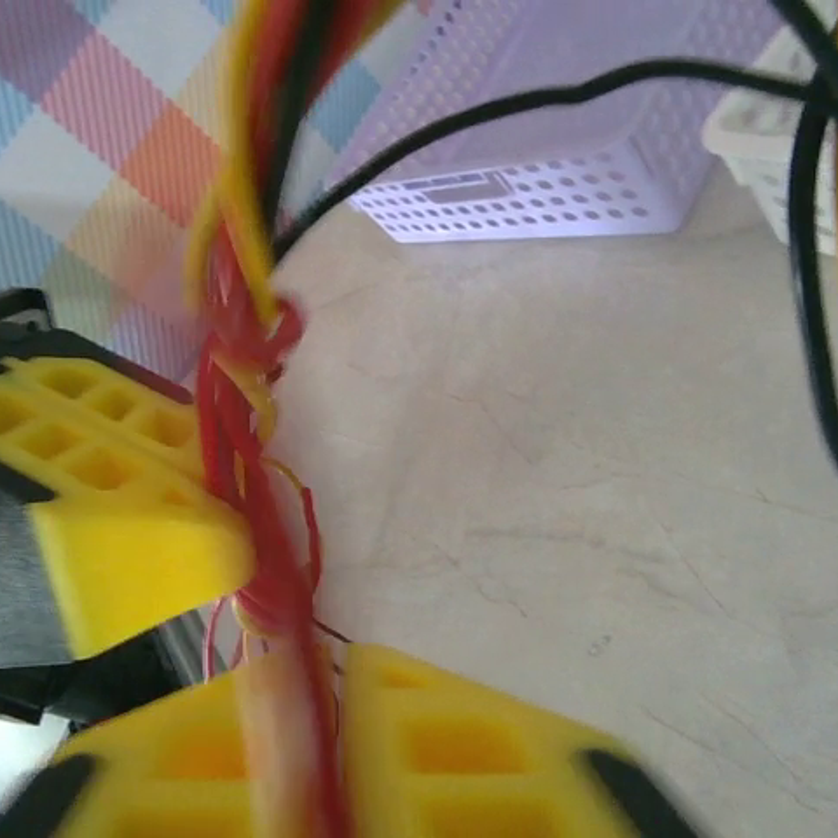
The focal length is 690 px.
> Relative to the white basket at (749,126), is steering to the left a move away from or toward it?
away from
> If a pan meant to centre the lilac basket at (615,164) went the wrong way, which edge of the view would the lilac basket at (615,164) drift toward, left or right?
right
